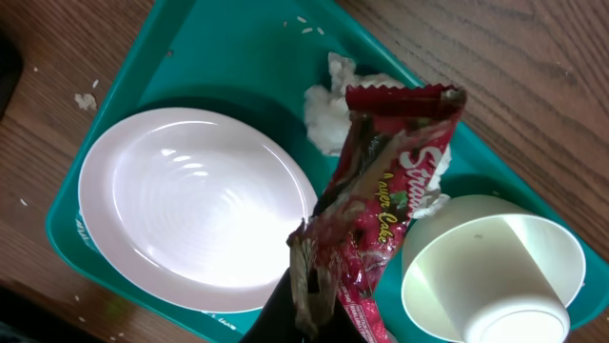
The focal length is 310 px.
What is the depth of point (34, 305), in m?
0.326
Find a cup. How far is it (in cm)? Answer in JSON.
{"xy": [493, 260], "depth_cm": 18.8}
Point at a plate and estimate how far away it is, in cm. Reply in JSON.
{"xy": [197, 198], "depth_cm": 24.5}
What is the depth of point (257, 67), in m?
0.202
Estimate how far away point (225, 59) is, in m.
0.201
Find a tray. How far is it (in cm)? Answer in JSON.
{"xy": [225, 57], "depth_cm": 20.1}
